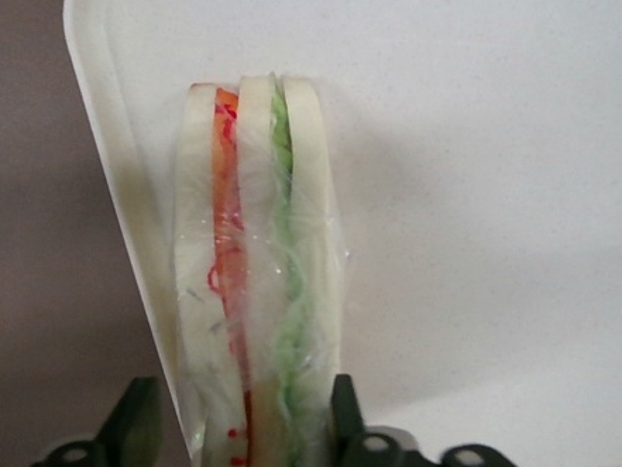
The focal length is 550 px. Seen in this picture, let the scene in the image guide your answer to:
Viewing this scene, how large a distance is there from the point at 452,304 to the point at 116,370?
0.492ft

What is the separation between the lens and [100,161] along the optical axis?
223mm

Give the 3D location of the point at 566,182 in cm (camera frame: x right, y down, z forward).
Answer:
(9.8, -2.0, 20.6)

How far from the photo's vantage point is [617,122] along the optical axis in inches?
7.83

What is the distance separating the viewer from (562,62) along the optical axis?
0.641 feet

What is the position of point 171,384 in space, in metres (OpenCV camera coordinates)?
(-0.061, 0.066, 0.243)

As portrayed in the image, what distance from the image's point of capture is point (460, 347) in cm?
22.7

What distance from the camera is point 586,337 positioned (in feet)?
0.726

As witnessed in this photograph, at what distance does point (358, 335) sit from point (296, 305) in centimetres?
8.4

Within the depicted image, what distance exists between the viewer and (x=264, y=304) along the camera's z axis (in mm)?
152

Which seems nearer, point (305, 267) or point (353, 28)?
point (305, 267)

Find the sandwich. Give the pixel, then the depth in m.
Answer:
[254,302], 0.152 m

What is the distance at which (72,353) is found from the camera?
0.247 metres

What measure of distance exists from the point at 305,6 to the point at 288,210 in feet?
0.288

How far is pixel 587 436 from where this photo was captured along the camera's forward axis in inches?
9.15

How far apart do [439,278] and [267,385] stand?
9.9 cm

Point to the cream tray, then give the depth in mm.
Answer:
(543, 120), 201 mm

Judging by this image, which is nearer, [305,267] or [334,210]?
[305,267]

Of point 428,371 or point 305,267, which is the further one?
point 428,371
